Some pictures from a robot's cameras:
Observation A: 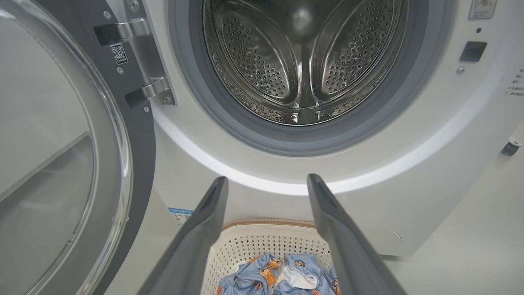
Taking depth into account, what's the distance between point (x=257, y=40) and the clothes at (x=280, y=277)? 22.2 inches
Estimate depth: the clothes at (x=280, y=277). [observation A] 16.2 inches
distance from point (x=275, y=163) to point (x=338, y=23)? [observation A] 14.6 inches
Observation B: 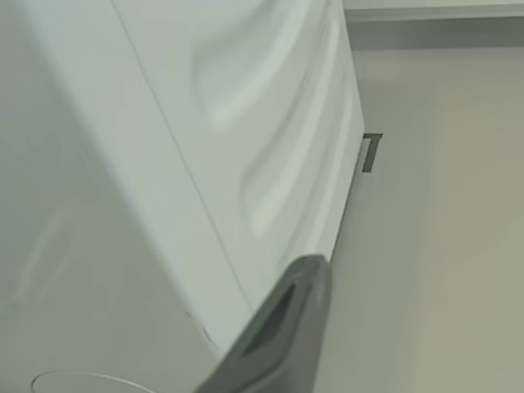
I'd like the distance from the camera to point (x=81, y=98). 11.4 inches
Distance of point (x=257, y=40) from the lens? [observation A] 21.1 inches
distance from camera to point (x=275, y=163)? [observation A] 14.4 inches
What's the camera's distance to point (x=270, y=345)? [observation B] 3.6 inches
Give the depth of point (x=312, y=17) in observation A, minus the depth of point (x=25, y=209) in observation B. 5.5 inches
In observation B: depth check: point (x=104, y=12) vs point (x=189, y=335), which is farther point (x=189, y=335)
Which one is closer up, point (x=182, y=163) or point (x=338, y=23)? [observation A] point (x=182, y=163)
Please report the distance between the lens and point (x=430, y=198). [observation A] 13.1 inches
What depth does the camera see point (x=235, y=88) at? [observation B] 16.9 inches
